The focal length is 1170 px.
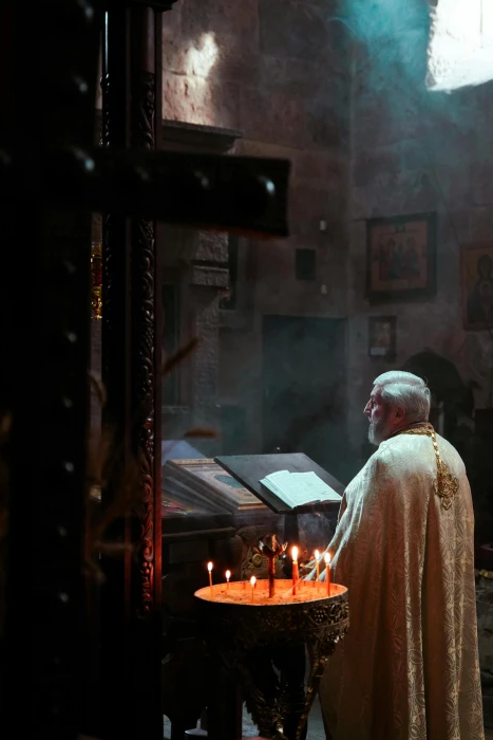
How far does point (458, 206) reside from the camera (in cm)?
1068

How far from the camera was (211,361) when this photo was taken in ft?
32.1

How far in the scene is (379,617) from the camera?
474cm

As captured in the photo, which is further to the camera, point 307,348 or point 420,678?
point 307,348

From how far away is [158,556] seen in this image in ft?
10.4

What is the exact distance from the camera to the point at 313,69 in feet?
38.1

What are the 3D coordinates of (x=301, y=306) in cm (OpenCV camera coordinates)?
(54, -63, 1149)

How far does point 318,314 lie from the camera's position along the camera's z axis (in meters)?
11.6

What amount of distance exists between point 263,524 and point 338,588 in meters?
0.96

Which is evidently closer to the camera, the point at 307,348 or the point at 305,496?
the point at 305,496

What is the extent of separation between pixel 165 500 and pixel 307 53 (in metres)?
7.64

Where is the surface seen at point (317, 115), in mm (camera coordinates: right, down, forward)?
(703, -2522, 11610)

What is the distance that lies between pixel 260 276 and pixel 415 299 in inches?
58.8

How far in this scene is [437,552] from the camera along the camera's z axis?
4.81m

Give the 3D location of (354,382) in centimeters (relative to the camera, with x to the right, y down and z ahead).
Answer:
(108, 12, 1173)

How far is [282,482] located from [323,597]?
1185mm

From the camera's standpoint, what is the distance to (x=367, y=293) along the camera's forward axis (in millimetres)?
11654

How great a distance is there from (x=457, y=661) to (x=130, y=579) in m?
2.20

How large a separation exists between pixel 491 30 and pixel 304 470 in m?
6.24

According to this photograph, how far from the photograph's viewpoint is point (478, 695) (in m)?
4.96

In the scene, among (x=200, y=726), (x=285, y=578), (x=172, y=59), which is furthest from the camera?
(x=172, y=59)

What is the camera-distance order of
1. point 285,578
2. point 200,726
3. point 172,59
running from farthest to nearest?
point 172,59 → point 200,726 → point 285,578

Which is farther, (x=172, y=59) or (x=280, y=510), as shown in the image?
(x=172, y=59)
